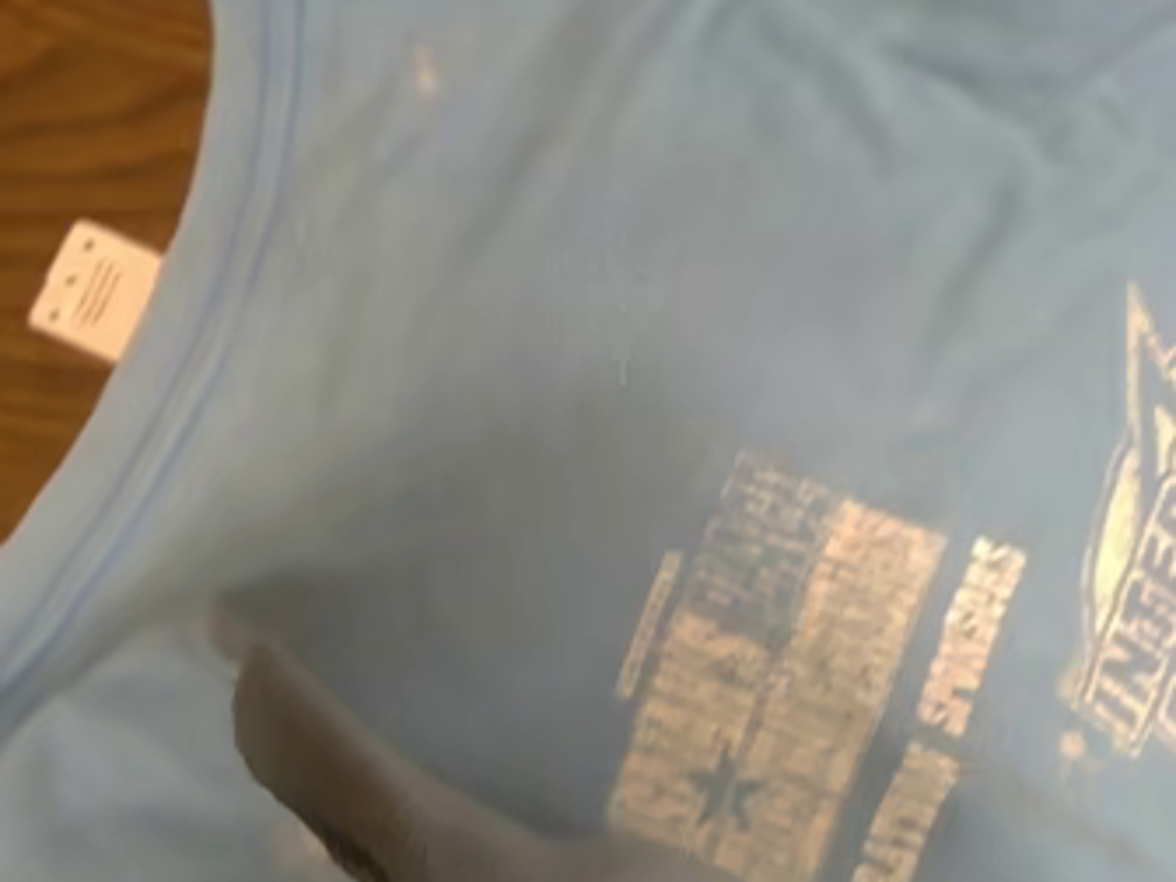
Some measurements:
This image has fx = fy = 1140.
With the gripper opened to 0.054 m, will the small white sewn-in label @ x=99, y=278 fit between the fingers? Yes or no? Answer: yes
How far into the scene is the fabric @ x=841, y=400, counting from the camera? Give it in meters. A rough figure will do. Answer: 0.26 m
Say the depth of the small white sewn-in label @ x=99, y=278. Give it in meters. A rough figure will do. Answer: 0.26 m
